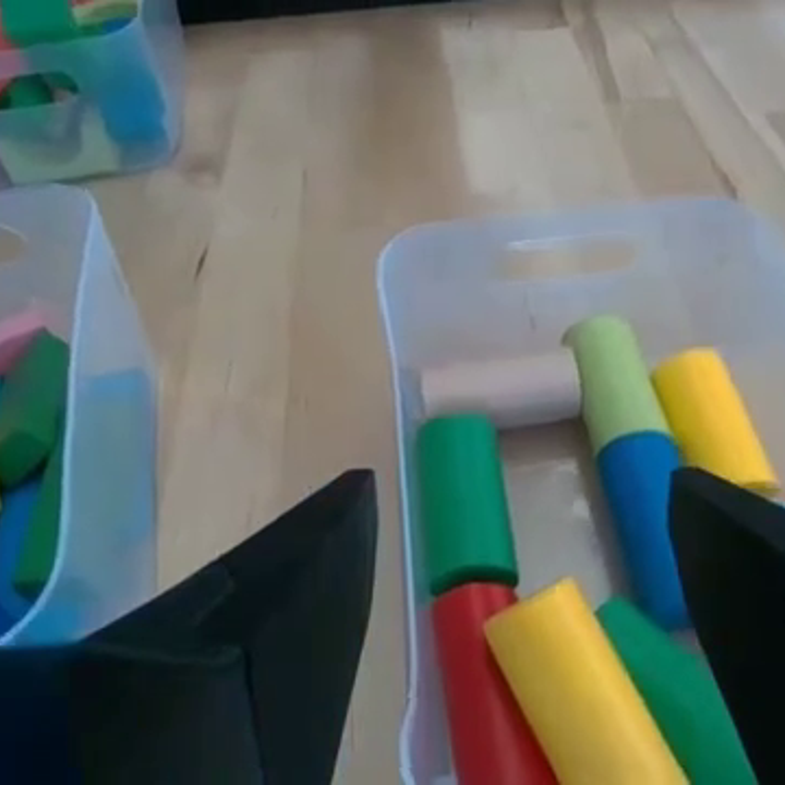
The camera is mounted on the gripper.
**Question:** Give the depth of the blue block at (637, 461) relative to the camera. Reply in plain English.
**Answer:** Estimated at 24.7 centimetres.

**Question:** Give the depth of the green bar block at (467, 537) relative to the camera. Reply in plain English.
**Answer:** Estimated at 23.2 centimetres.

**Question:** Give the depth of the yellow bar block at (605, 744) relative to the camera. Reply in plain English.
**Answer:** Estimated at 17.8 centimetres.

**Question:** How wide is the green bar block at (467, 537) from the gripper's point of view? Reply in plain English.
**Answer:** That'd be about 3.0 centimetres.

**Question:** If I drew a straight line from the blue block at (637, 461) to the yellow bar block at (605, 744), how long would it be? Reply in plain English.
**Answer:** The distance is about 9.9 centimetres.

